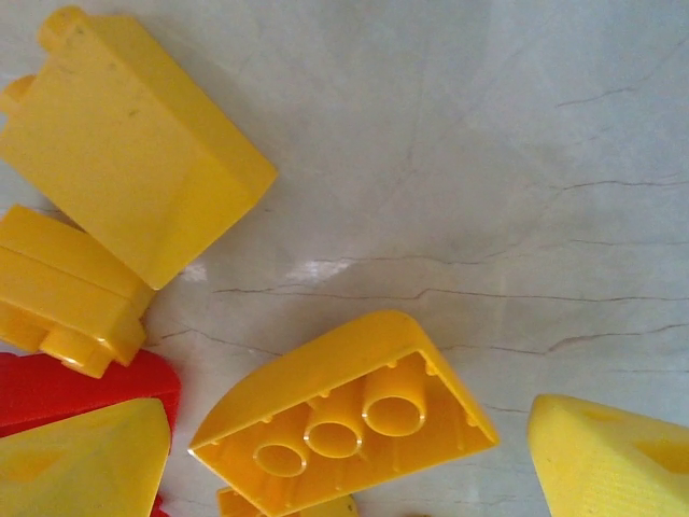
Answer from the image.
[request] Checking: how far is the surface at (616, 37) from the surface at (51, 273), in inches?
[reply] The distance is about 4.4 inches.
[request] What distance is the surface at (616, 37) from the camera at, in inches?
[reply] Around 2.7 inches.
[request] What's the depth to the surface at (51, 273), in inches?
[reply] About 3.3 inches.
